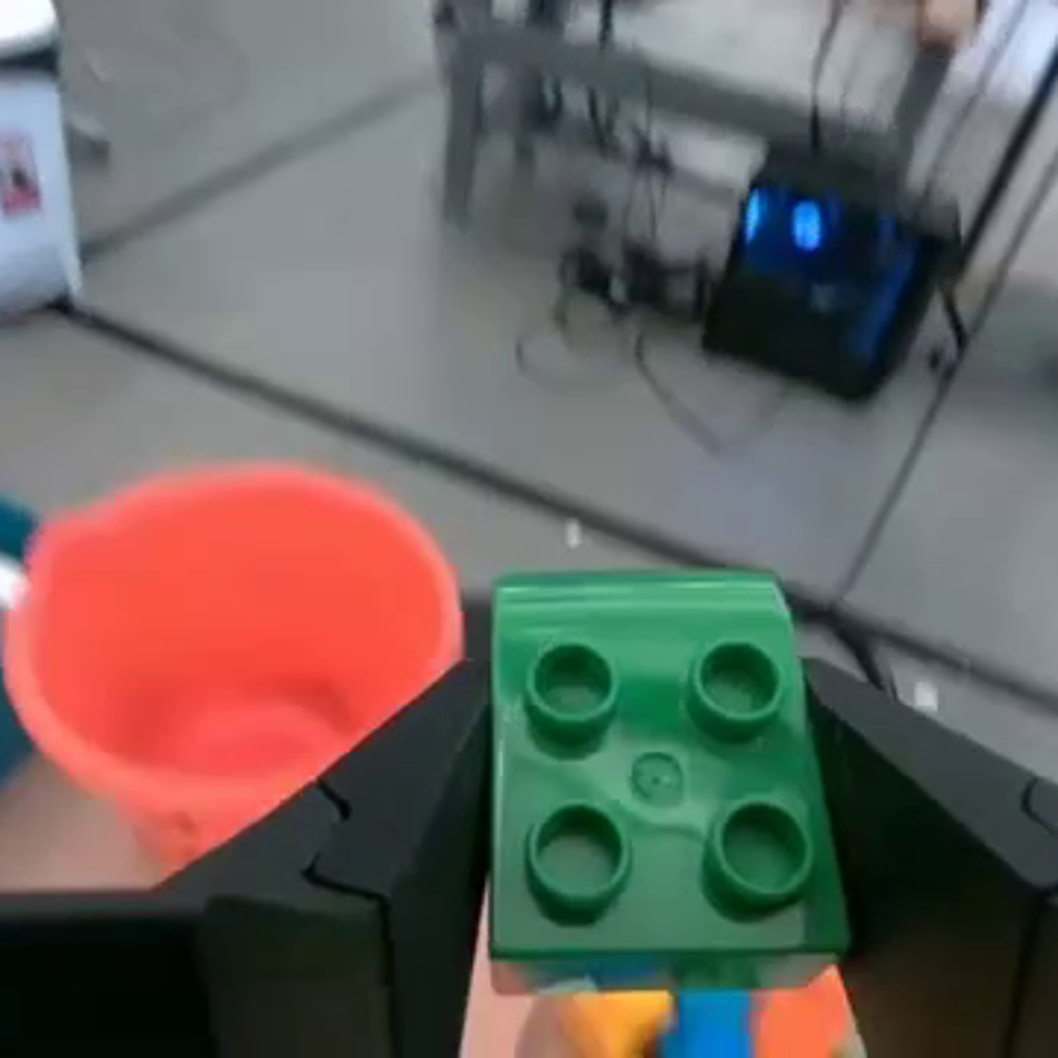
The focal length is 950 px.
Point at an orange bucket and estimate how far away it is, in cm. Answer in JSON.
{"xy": [230, 662], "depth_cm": 46.9}
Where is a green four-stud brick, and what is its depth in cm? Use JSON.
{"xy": [648, 706], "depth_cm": 9.6}
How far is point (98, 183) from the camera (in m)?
2.682
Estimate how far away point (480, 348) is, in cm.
237.0
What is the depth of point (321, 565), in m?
0.443
